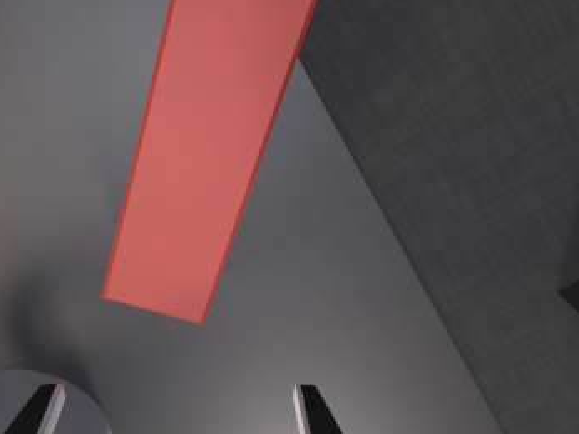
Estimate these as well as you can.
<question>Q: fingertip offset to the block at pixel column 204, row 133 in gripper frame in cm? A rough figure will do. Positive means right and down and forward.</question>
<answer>[+1, -7, +1]</answer>
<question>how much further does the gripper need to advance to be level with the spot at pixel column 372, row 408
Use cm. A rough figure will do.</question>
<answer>4</answer>
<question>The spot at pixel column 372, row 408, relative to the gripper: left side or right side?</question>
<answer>right</answer>
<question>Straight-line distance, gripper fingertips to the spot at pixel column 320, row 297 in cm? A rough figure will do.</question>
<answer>6</answer>
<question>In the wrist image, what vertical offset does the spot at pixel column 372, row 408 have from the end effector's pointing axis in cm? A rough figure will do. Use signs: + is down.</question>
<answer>+5</answer>
